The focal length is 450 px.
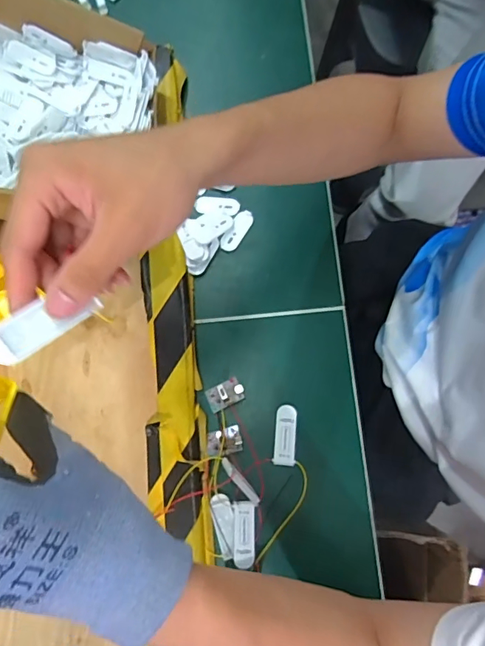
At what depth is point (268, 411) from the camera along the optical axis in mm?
449

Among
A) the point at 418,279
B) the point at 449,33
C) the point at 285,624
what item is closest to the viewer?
the point at 285,624

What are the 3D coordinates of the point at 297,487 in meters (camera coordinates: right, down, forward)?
(0.054, 0.161, 0.433)

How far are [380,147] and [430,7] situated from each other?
0.685 m

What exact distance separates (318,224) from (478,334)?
202 mm

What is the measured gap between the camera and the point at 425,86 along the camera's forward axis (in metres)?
0.368

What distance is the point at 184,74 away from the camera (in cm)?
54.0

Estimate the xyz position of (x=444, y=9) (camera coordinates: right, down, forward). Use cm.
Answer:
(36.7, -56.9, 81.4)

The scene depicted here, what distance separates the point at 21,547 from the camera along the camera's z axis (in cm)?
18.5

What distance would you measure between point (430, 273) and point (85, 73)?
0.438 metres

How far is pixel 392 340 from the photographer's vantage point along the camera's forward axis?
0.528m

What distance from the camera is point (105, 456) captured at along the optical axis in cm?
43.9

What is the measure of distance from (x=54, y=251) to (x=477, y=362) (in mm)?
360

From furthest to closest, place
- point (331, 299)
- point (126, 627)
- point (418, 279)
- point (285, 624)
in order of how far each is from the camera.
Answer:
point (418, 279) → point (331, 299) → point (285, 624) → point (126, 627)

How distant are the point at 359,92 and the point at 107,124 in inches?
10.15

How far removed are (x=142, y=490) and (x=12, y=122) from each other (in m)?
0.376

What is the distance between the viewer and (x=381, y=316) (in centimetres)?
57.8

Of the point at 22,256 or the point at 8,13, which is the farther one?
the point at 8,13

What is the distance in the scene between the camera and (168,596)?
221 millimetres

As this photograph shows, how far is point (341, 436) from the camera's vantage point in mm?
447

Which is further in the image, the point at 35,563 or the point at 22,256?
the point at 22,256

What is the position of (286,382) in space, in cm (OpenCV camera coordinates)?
(4.5, 6.1, 45.8)
